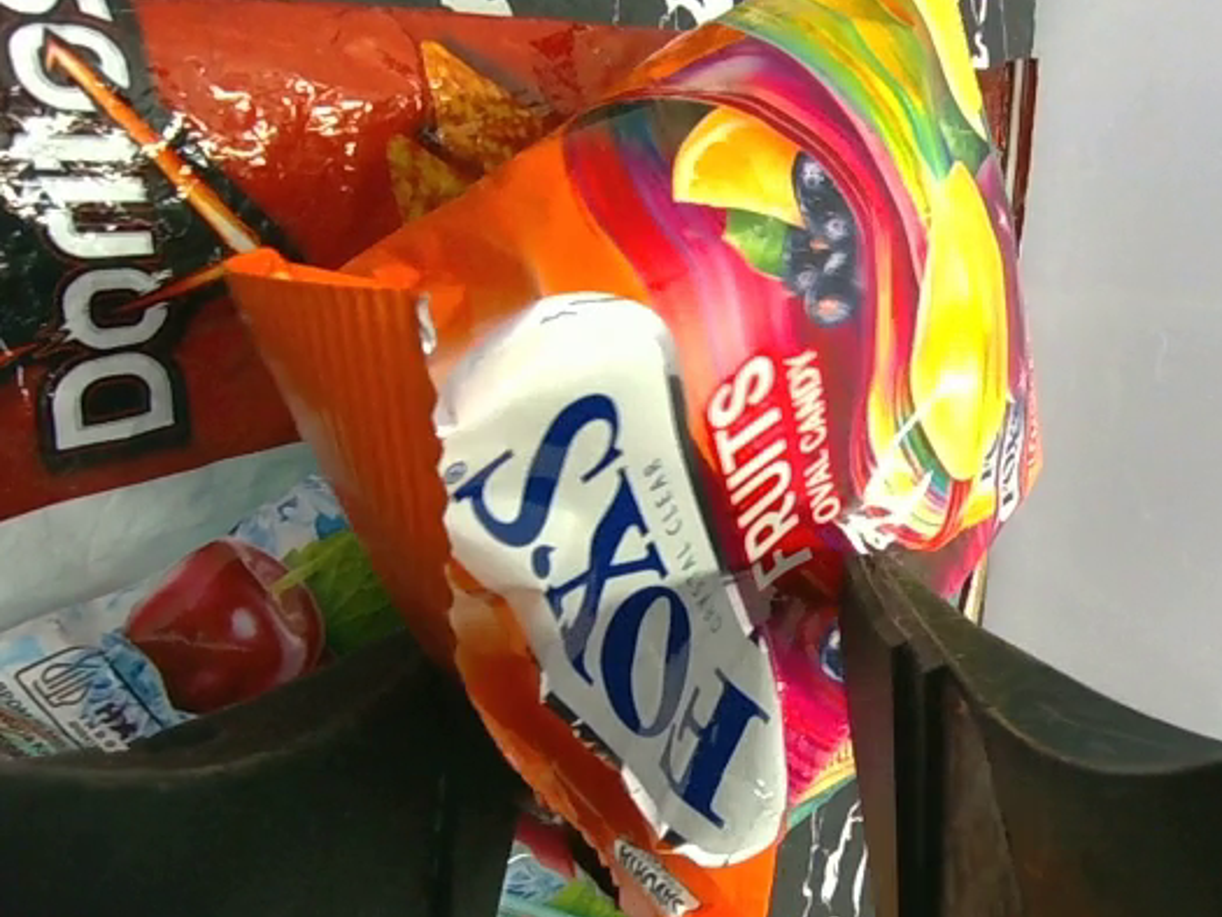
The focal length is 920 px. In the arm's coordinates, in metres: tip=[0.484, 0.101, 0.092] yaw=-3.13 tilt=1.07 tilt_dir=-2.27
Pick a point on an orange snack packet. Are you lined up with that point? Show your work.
Orange snack packet: at (701, 359)
Spot straight below the gripper: (696, 570)
Error right in the image ~ -0.031 m
Error up in the image ~ 0.035 m
Image right, in the arm's axes = (cos(yaw), sin(yaw)) = (cos(-3.13), sin(-3.13)) = (-1.000, -0.012)
Image up, in the arm's axes = (-sin(yaw), cos(yaw)) = (0.012, -1.000)
Move = error right * image right + error up * image up = -0.031 * (-1.000, -0.012) + 0.035 * (0.012, -1.000) = (0.031, -0.035) m
Goal = tip + move = (0.484, 0.101) + (0.031, -0.035) = (0.515, 0.066) m
Length of the move = sqrt(0.031**2 + (-0.035)**2) = 0.047 m
Lined up (within 0.02 m)? 0.047 >= 0.02, so no
